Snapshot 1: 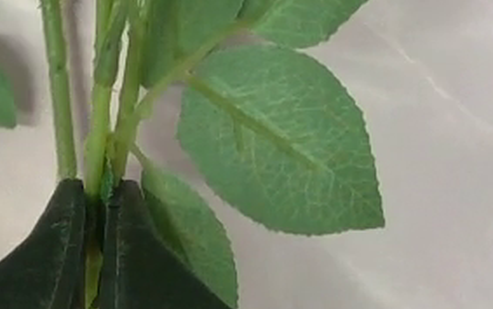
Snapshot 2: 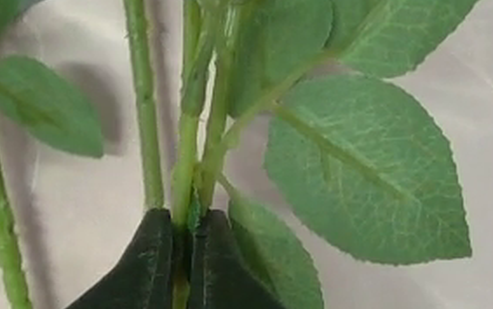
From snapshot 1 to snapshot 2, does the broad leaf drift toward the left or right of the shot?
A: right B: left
A

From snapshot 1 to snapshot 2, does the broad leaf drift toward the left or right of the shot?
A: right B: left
A

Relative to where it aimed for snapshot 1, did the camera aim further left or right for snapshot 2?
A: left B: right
A

